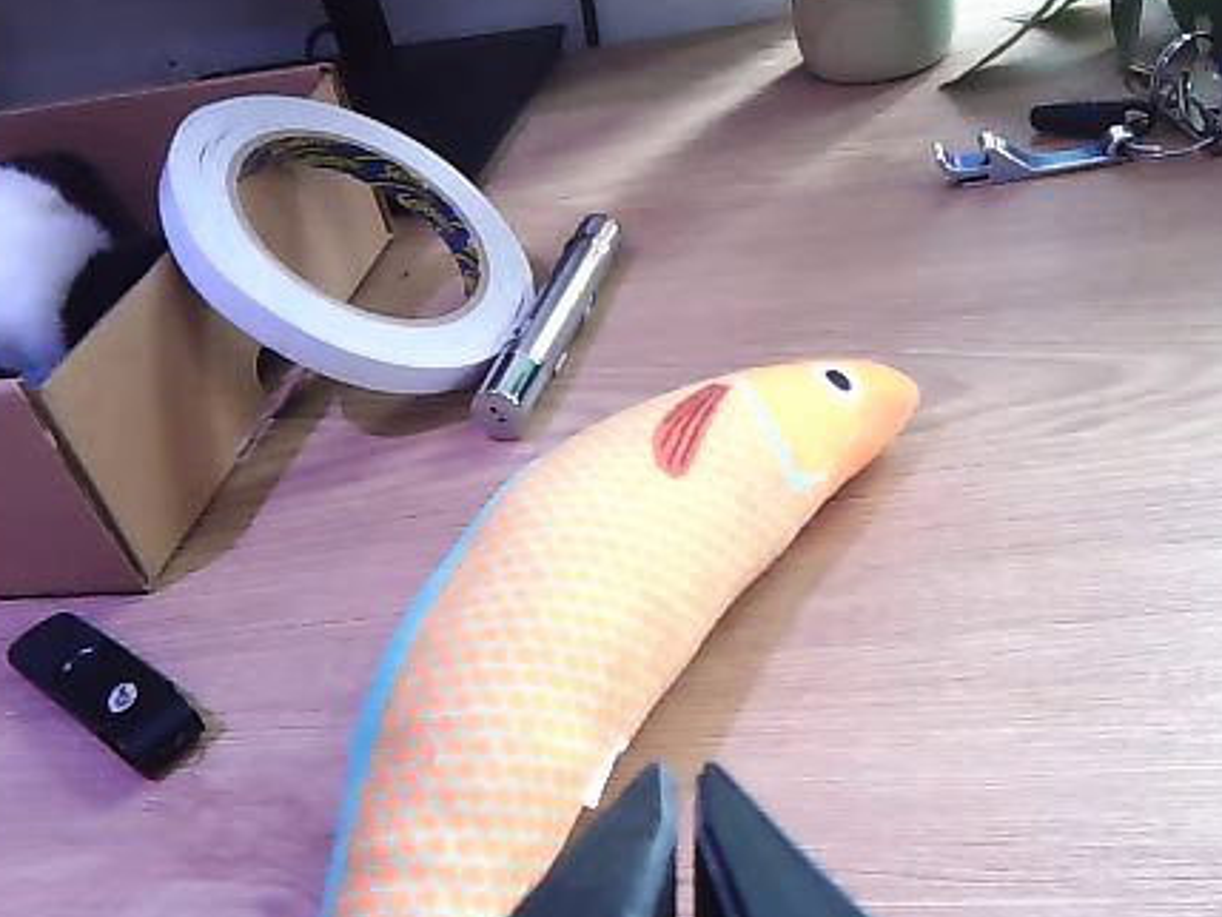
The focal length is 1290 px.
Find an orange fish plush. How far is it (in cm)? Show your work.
Position in the image: (596, 570)
Edges: (419, 597), (617, 756)
Size in the image = √((617 − 419)² + (756 − 597)²) = 254 px
Actual size ≈ 5.1 cm
Depth = focal length × actual size ÷ size in the image = 1290 × 5.1 ÷ 254 = 25.9 cm
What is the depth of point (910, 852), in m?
0.245
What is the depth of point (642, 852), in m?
0.108
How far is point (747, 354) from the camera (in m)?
0.393
